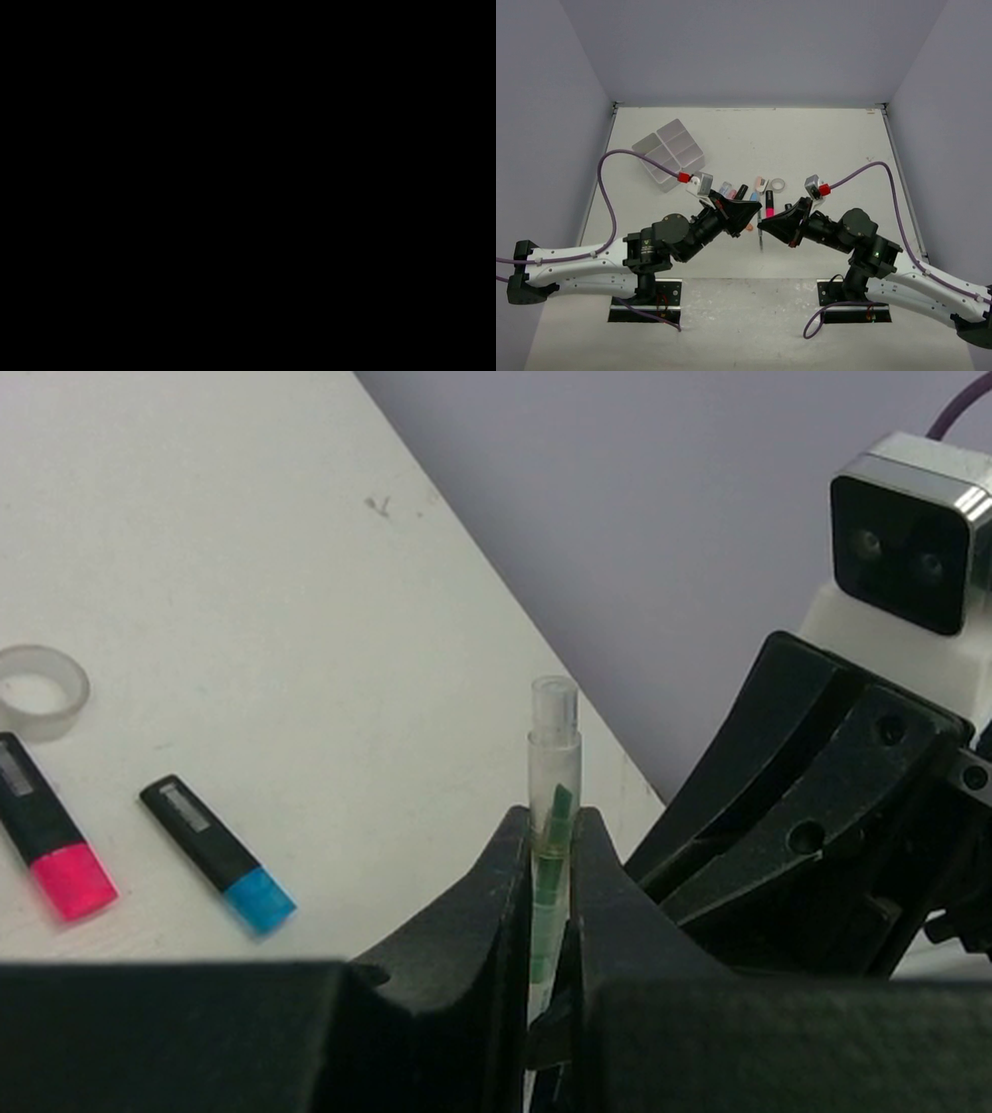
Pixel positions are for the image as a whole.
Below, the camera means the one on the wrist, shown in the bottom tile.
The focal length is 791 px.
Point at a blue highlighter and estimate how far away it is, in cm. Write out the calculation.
Pixel: (219, 850)
Endpoints: (159, 781), (279, 926)
Apparent size = √((279 - 159)² + (926 - 781)²) = 188 px
Actual size ≈ 10.5 cm
Depth = focal length · actual size / apparent size = 791 · 10.5 / 188 = 44.2 cm
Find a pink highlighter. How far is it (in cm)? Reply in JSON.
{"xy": [35, 825], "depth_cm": 38.0}
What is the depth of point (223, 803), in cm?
46.9
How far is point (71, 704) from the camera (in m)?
0.43
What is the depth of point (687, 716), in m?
0.78
